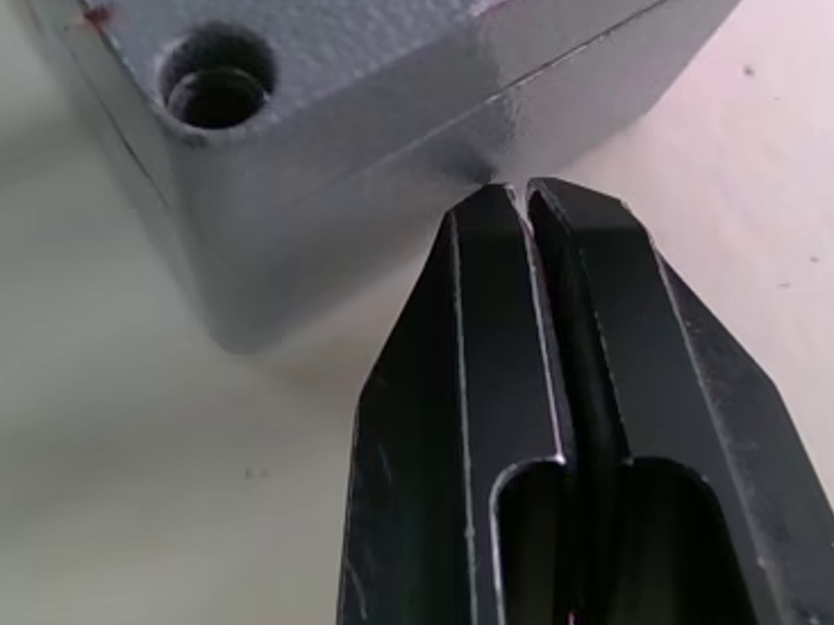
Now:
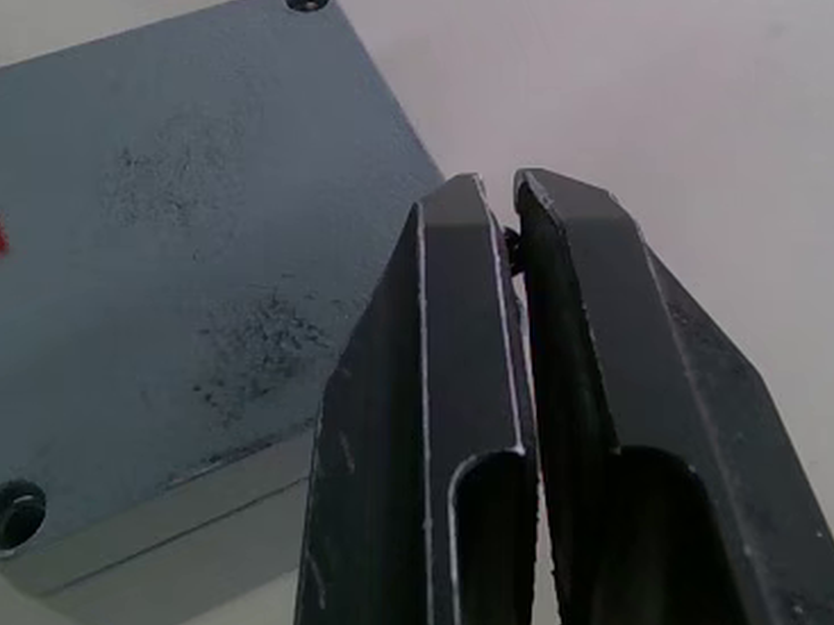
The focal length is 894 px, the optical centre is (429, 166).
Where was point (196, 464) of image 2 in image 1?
moved
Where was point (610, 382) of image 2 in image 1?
on the gripper
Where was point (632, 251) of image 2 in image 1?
on the gripper
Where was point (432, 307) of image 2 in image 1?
on the gripper
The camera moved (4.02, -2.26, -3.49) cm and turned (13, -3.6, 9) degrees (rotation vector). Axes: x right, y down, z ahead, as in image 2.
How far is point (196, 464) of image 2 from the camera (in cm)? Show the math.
Same point in image 1: it moved, so can't triangulate
Depth by eye ≈ 10.2 cm
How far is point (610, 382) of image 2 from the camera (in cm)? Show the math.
Same point in image 1: it moves with the camera, so can't triangulate
Depth by eye ≈ 6.5 cm
